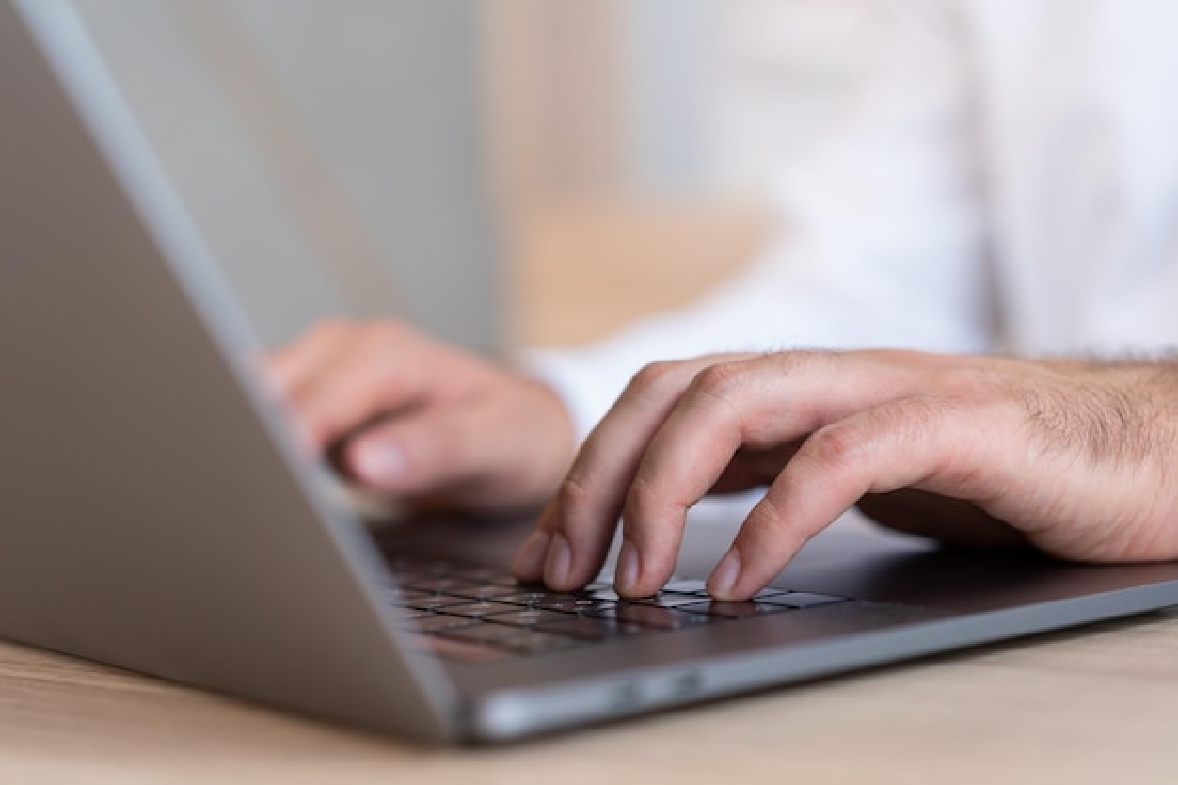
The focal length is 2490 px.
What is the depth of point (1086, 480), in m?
0.71
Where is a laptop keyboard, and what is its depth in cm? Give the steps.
Pixel: (552, 614)
Edges: (390, 603), (845, 599)
Apparent span = √((845 - 390)² + (603 - 599)²) = 455 px
True span ≈ 12.0 cm
Depth = focal length · true span / apparent span = 2490 · 12.0 / 455 = 65.7 cm
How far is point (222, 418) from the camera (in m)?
0.51
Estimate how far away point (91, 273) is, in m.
0.52
